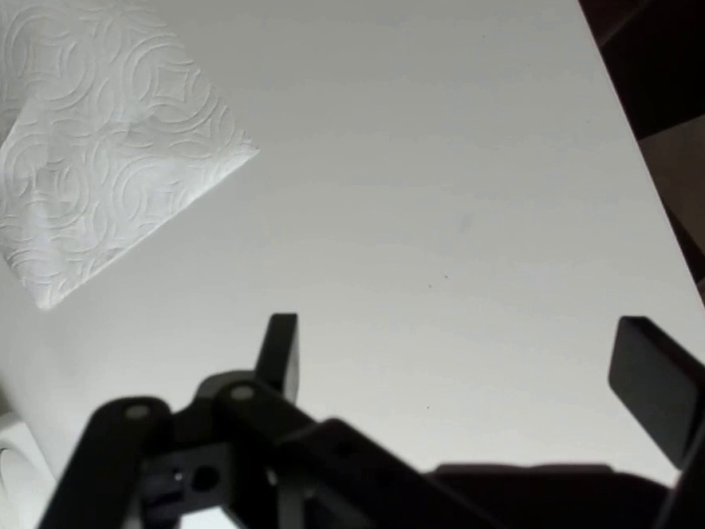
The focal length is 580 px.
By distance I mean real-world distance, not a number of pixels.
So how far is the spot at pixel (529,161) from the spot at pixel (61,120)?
Around 0.285 metres.

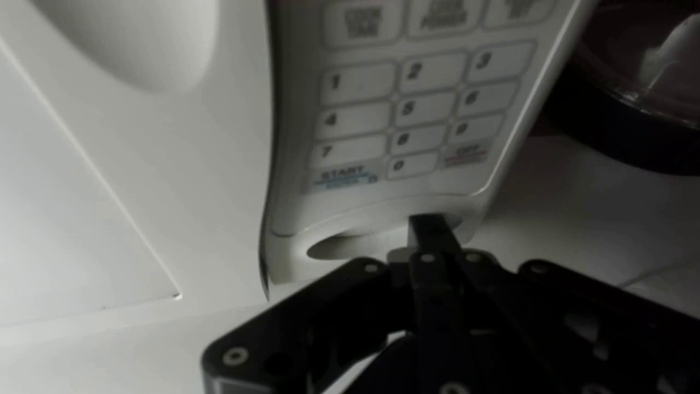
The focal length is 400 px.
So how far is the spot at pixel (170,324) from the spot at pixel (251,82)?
Around 0.145 metres.

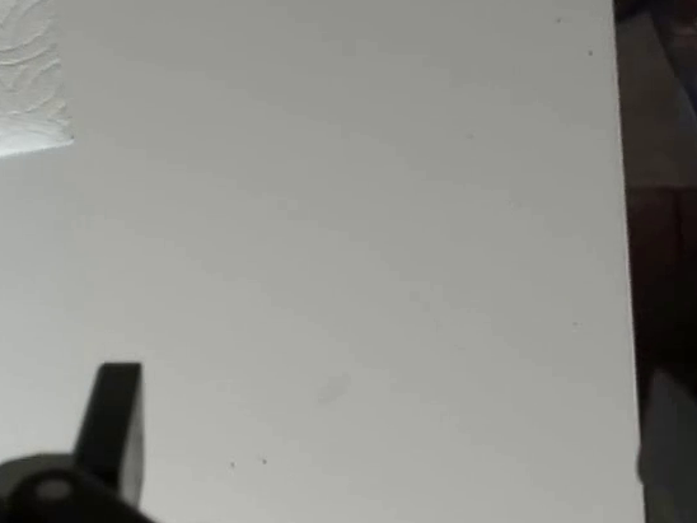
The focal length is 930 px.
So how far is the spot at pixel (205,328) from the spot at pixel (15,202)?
Around 0.086 metres.

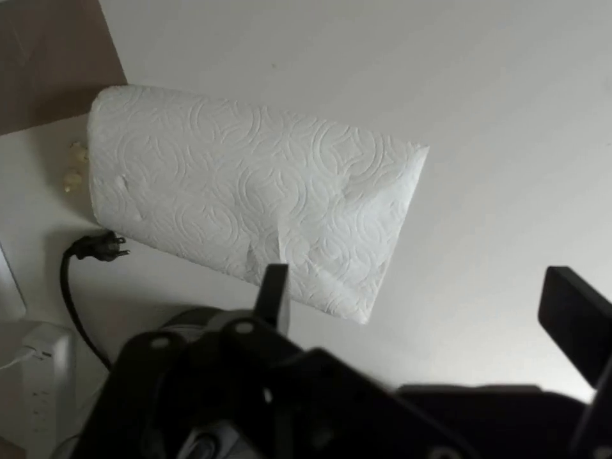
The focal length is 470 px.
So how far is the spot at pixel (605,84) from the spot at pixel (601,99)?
Around 0.011 metres.

